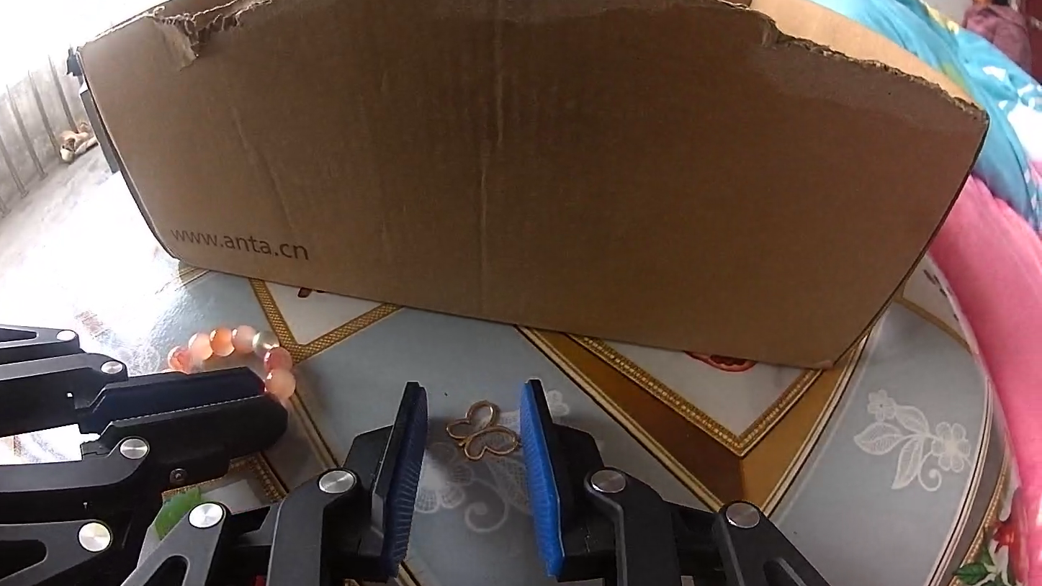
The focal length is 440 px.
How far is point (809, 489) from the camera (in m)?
0.101
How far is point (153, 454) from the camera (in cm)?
7.6
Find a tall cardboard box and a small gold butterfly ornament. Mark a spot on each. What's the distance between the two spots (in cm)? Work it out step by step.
Tall cardboard box: at (539, 144), depth ≈ 9.6 cm
Small gold butterfly ornament: at (482, 432), depth ≈ 12.4 cm
Offset in the image plane ≈ 7.5 cm
Depth offset = 12.4 − 9.6 = 2.8 cm
Straight-line distance = √(offset in the image plane² + depth offset²) = √(7.5² + 2.8²) = 8.0 cm
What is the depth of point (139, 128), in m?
0.115
